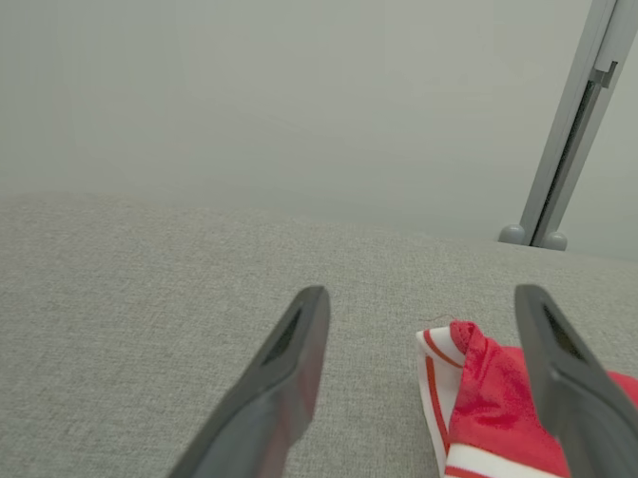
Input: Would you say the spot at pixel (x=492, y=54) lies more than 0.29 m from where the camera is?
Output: yes
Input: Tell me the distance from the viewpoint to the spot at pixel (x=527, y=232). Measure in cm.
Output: roughly 70.4 cm
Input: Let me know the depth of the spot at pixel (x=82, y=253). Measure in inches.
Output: roughly 13.1 in
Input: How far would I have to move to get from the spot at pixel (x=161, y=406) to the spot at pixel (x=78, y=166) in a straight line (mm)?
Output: roughly 646 mm
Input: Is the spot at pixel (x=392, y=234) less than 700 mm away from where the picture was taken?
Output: yes
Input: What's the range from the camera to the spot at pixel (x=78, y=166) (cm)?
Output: roughly 77.5 cm
